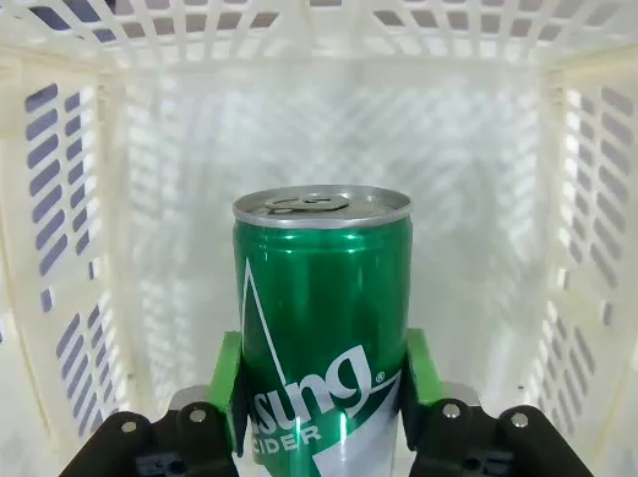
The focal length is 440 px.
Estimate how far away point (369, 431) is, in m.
0.12
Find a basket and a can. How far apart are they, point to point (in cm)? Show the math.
Basket: at (105, 85), depth ≈ 20.4 cm
Can: at (321, 250), depth ≈ 10.7 cm
Difference in the image plane ≈ 12.8 cm
Depth difference = 20.4 - 10.7 = 9.7 cm
Distance = √(difference in the image plane² + depth difference²) = √(12.8² + 9.7²) = 16.1 cm
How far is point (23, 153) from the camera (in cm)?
14.9
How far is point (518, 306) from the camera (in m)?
0.22
